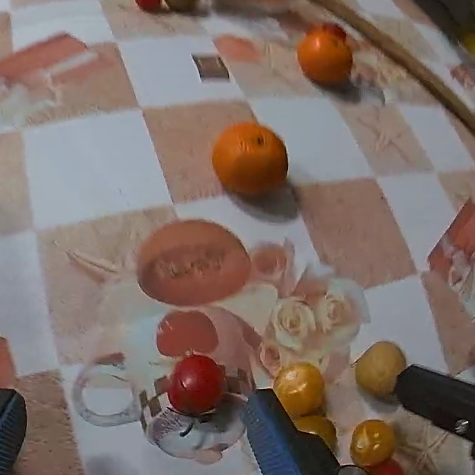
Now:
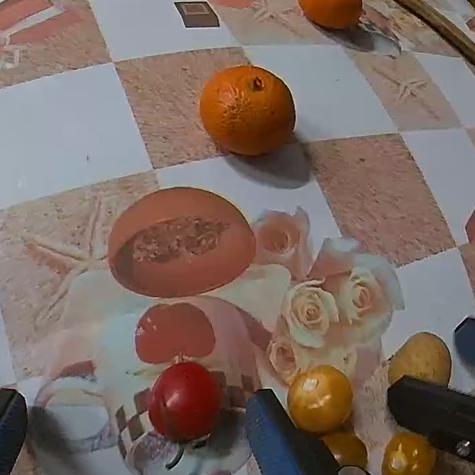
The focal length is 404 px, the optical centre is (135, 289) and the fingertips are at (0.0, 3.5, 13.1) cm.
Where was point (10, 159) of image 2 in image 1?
[55, 187]
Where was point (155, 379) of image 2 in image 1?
[172, 367]
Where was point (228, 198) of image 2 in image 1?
[231, 230]
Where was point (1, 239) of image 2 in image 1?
[49, 252]
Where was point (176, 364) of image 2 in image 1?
[188, 357]
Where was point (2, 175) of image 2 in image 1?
[48, 199]
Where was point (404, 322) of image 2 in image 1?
[369, 333]
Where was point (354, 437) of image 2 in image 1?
[326, 420]
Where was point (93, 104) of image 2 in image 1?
[123, 145]
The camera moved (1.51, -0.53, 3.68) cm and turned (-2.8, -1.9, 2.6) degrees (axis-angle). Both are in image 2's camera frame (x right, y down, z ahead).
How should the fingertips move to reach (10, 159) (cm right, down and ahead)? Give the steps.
Match in image 1: (55, 187)
Lens distortion: too large to triangulate
Estimated depth ~ 14.9 cm
Right of the camera ~ -4.9 cm
Down from the camera ~ -5.1 cm
Offset = (right, down, depth) - fingertips = (-4.9, -5.1, 14.9) - (0.0, 3.5, 13.1) = (-4.9, -8.6, 1.8) cm
Between the fingers? no
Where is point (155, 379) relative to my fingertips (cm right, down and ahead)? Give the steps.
Match in image 1: (172, 367)
Lens distortion: small
With the camera's turn undone = (172, 367) rotated by (2.8, 1.9, -2.6) degrees = (188, 345)
Shift in y = 345 - 379 = -34 px
Pixels from centre = 345 - 289 = 56 px
Depth = (focal length * move down - pixels from centre * move ahead) / shift = (404 * (-0.53) - 56 * 3.68) / (-34) = (-214.12 - 206.08) / (-34) = -420.2 / (-34) = 12.4 cm
Right of the camera = (x - centre x) * depth / focal length = (155 - 135) * 12.4 / 404 = 0.6 cm
Down from the camera = (y - centre y) * depth / focal length = (379 - 289) * 12.4 / 404 = 2.8 cm
Offset = (right, down, depth) - fingertips = (0.6, 2.8, 12.4) - (0.0, 3.5, 13.1) = (0.6, -0.7, -0.7) cm
Between the fingers? yes
